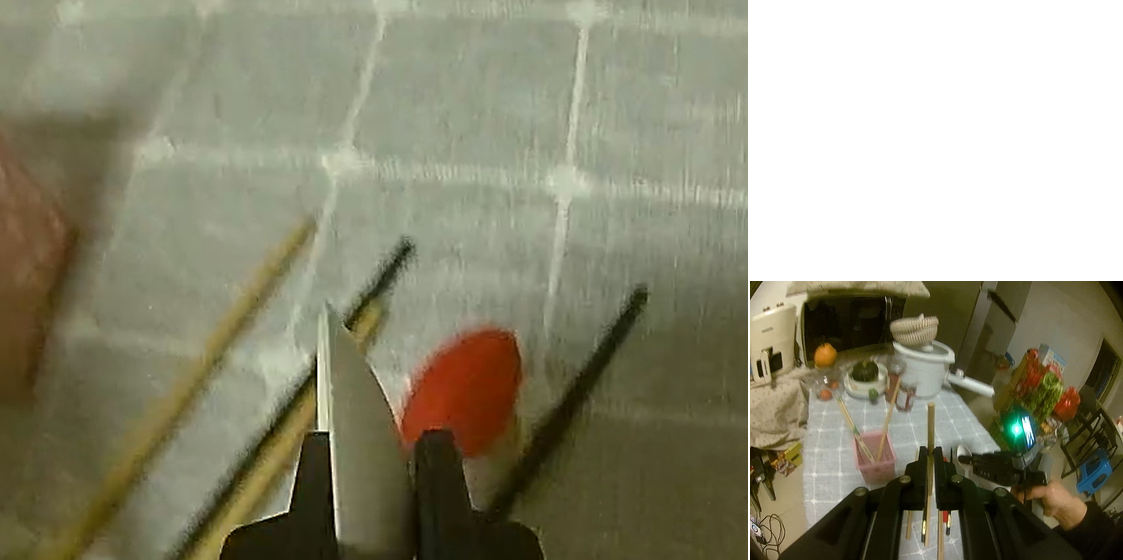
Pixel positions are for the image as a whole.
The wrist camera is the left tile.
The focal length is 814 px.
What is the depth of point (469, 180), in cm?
24.7
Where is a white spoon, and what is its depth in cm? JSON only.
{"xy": [360, 445], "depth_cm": 11.3}
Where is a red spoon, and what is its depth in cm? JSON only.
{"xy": [464, 372], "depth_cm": 21.1}
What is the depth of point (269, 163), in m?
0.266
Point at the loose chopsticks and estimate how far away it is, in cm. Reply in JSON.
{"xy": [166, 428], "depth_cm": 22.6}
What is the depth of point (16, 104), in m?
0.307
